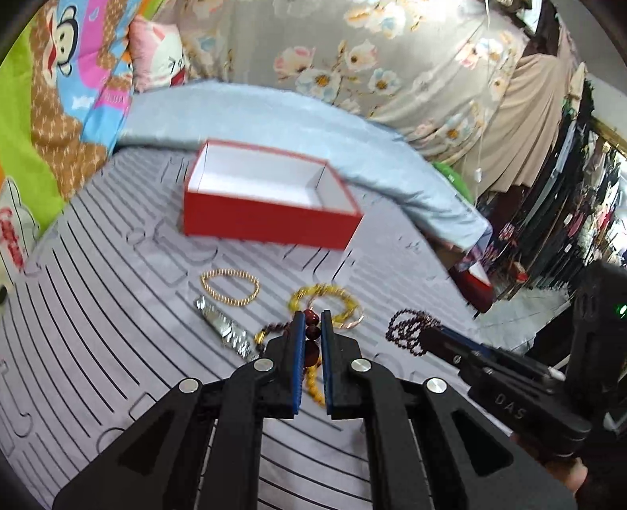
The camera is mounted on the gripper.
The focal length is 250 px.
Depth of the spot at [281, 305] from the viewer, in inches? 10.1 inches.
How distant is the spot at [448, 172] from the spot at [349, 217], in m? 1.059 meters.
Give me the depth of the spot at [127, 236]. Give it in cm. 23.5 centimeters.
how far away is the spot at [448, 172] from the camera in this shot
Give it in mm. 1067 millimeters.
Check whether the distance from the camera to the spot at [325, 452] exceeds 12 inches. No.
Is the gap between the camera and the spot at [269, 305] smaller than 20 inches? Yes.
